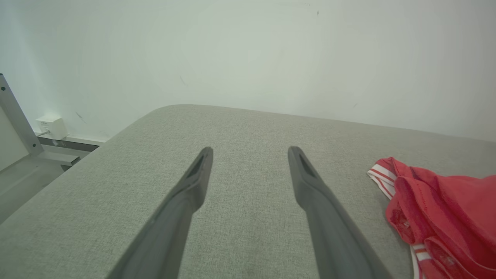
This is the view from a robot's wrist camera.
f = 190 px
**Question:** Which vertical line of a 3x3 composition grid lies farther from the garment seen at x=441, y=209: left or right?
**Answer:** left

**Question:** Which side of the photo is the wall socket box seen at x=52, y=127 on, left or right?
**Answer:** left

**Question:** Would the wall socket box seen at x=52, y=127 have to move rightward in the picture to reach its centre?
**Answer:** yes

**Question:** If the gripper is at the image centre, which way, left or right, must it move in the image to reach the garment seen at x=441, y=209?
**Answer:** right

